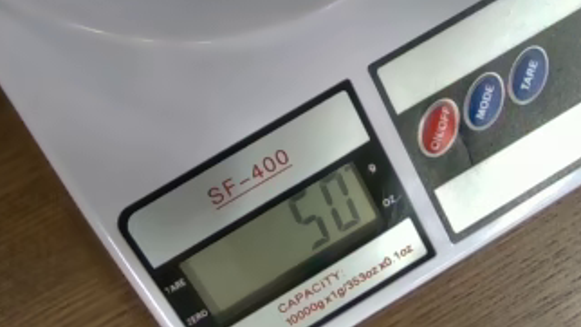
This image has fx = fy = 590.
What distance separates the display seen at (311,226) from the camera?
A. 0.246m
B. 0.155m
B
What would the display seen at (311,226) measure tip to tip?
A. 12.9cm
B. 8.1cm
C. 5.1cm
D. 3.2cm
C
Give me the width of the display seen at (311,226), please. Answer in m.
0.019m
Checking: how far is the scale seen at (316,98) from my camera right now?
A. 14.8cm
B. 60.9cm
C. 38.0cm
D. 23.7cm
A
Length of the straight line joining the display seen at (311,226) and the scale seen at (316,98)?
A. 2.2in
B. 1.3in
B
